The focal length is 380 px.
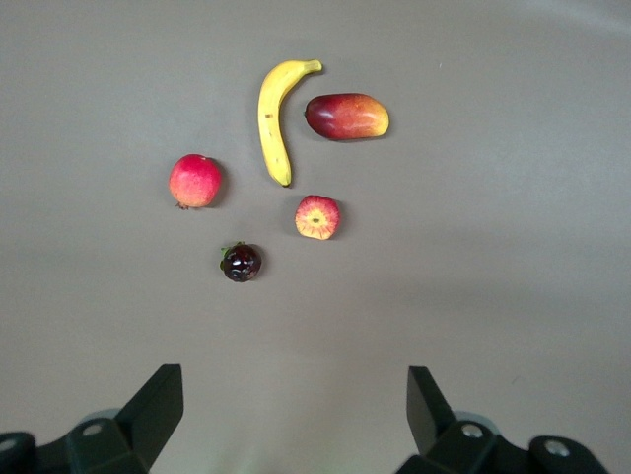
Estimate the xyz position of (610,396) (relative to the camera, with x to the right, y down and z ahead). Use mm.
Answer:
(494, 262, 641)

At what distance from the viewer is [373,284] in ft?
2.08

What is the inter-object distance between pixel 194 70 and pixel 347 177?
11.47 inches

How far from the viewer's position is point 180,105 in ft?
1.98

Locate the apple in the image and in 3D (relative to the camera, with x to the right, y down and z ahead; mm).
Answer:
(316, 217), at (-2, -34, 561)

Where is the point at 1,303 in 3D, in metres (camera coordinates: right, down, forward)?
(-0.566, 0.111, 0.676)

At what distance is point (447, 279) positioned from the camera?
2.054 ft

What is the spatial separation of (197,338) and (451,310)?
43.7cm

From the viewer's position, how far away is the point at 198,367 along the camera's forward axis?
67.7cm

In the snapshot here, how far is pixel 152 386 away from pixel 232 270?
1.542ft

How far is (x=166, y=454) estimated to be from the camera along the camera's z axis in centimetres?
71.1

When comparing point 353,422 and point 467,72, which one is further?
point 353,422

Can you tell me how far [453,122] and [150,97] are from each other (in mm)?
477

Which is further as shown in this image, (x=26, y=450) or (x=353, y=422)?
(x=353, y=422)

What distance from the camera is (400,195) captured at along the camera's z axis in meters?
0.61

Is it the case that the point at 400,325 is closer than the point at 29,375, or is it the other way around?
the point at 400,325

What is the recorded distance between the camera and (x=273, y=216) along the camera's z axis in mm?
626

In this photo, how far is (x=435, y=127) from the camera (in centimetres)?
58.8
